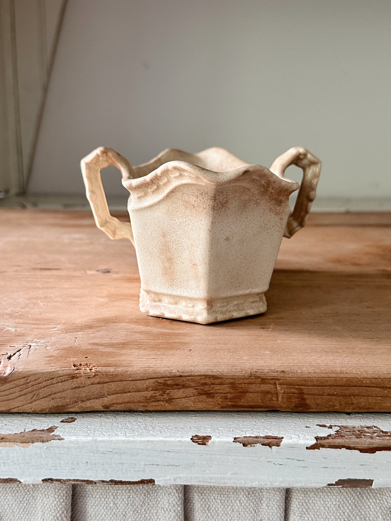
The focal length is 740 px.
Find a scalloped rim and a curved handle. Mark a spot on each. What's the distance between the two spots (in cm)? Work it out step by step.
Scalloped rim: pixel (193, 175), depth: about 44.8 cm
Curved handle: pixel (99, 193), depth: about 53.4 cm
Difference in the image plane: about 6.8 cm
Depth difference = 53.4 - 44.8 = 8.6 cm
Straight-line distance = sqrt(difference in the image plane^2 + depth difference^2) = sqrt(6.8^2 + 8.6^2) = 11.0 cm
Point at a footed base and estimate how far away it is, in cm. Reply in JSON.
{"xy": [201, 307], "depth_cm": 49.7}
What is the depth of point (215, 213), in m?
0.46
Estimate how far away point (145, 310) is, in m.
0.52
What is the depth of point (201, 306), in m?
0.50
